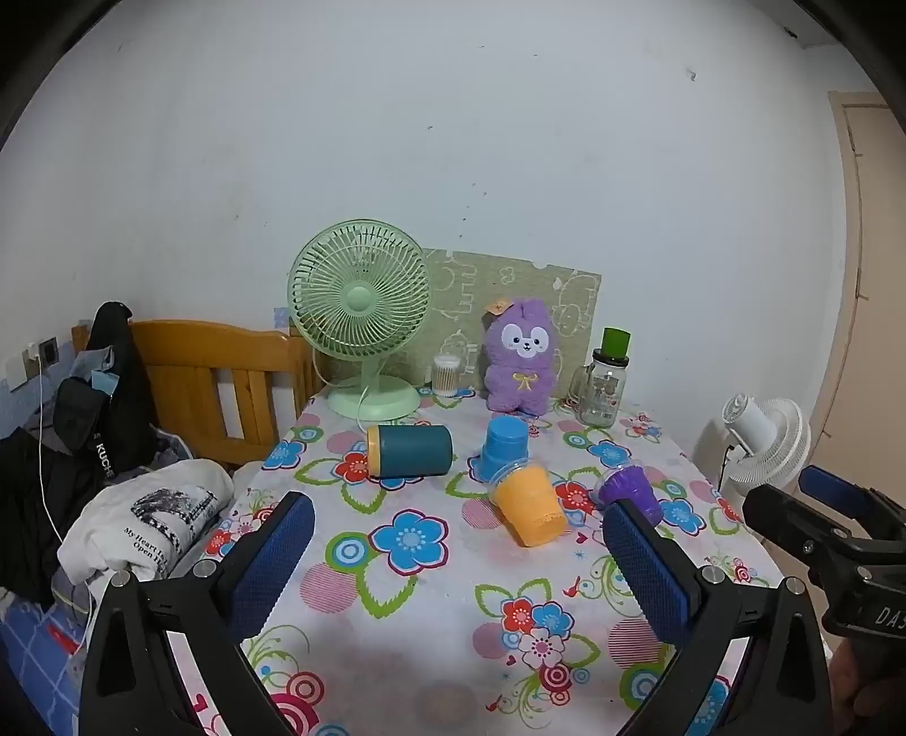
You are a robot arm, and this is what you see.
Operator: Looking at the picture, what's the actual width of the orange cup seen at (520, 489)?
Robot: Something like 60 millimeters.
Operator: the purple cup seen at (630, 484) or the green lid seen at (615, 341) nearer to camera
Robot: The purple cup sits closer.
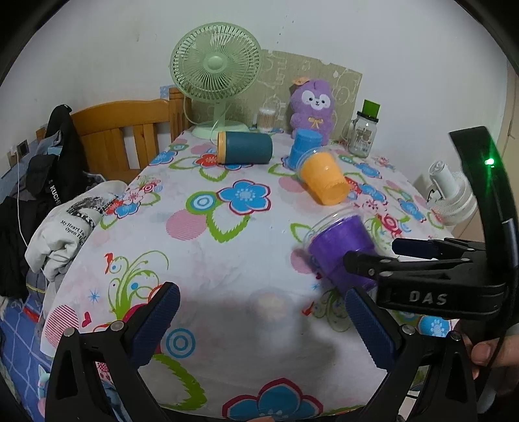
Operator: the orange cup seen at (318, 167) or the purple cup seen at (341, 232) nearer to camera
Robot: The purple cup sits closer.
